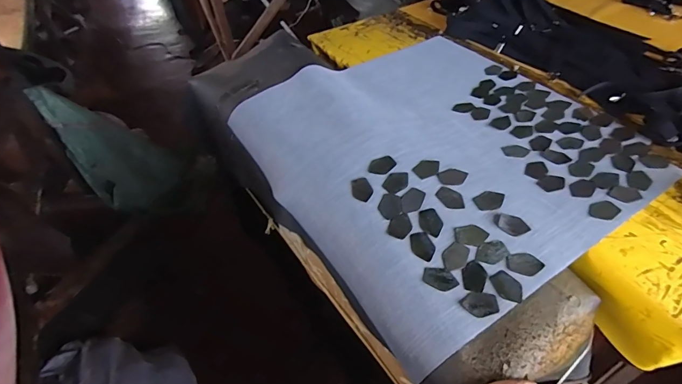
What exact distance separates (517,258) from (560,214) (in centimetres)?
12.8

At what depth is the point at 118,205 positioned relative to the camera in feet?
5.660

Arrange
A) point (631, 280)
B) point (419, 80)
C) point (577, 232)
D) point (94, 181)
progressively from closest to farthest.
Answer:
point (631, 280) < point (577, 232) < point (419, 80) < point (94, 181)

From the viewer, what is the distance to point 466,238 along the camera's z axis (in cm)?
63.1

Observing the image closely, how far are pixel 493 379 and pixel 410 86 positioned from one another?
27.69 inches

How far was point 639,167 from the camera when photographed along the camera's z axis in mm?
702

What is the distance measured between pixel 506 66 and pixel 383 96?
0.381 metres

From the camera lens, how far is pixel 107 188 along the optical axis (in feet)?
5.394

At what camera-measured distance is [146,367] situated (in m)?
1.251

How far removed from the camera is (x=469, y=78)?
980mm

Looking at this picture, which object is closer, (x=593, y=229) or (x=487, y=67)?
(x=593, y=229)

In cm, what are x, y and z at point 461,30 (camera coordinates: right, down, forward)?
(37.9, -50.9, 115.7)

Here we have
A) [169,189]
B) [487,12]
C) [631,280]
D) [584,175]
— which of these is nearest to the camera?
[631,280]

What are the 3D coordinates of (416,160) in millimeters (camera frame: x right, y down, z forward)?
(151, -63, 732)

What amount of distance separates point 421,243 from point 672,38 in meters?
1.033

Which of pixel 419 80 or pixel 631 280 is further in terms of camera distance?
pixel 419 80

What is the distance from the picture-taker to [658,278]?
549 millimetres

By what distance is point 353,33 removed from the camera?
1.250 m

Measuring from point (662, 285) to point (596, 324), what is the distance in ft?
0.385

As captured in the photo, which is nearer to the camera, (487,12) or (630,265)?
(630,265)

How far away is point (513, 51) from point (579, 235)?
2.154ft

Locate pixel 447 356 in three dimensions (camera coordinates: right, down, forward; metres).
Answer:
(0.155, 0.238, 0.538)

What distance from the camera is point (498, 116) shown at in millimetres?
855
